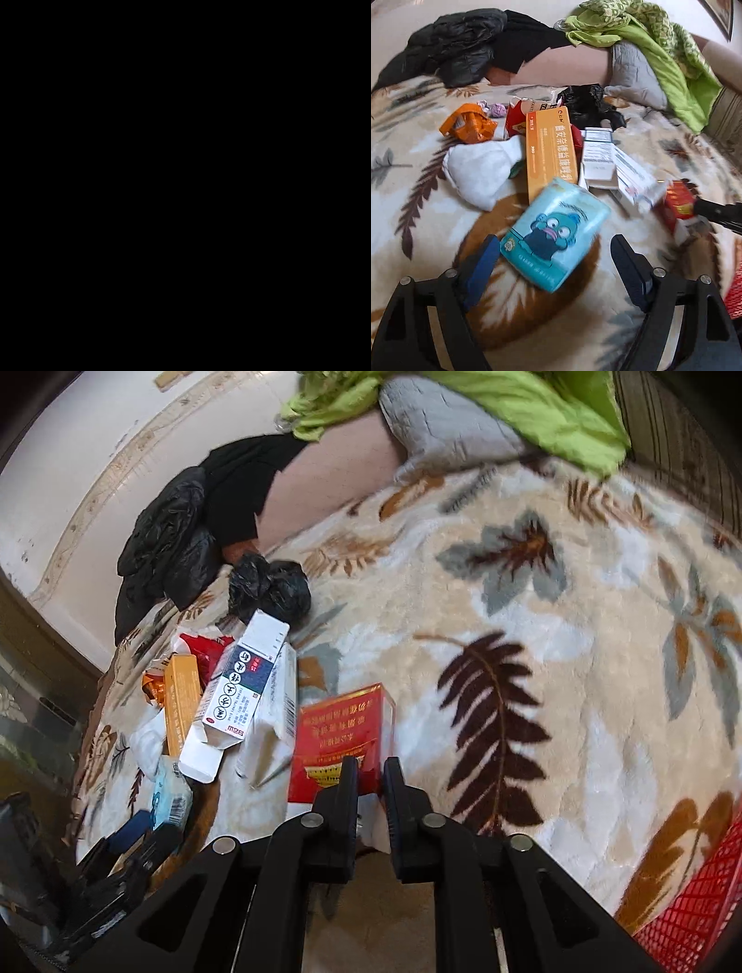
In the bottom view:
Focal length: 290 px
How far off is the red box @ (344, 732) from whoever took this picture? Answer in a sentence.
=> The range from the camera to the red box @ (344, 732) is 13.9 centimetres.
checking depth order, the leaf-print blanket @ (534, 602) or the spot at (589, 747) nearer the camera? Answer in a sentence.
=> Out of the leaf-print blanket @ (534, 602) and the spot at (589, 747), closest to the camera is the spot at (589, 747).
Between the spot at (373, 661) and the leaf-print blanket @ (534, 602), what's the distance? Answer in a sentence.
=> Taking depth into account, the spot at (373, 661) and the leaf-print blanket @ (534, 602) are 12.5 centimetres apart.
Is it the case that the spot at (390, 584) is closer to the camera than the spot at (415, 801)? Answer yes or no.
=> No.
